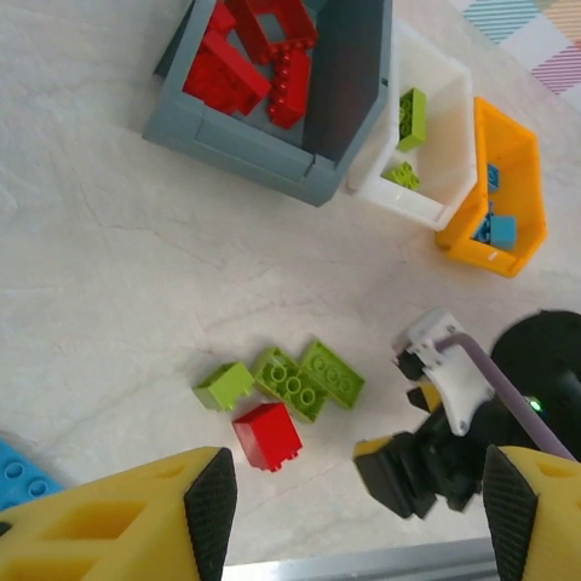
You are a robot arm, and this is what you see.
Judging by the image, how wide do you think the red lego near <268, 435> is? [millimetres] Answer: Approximately 41mm.
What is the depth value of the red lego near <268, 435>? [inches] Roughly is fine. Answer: Approximately 14in.
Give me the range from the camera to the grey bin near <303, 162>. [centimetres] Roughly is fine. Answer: Approximately 38cm.
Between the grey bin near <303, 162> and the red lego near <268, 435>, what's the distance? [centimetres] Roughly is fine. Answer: Approximately 21cm.
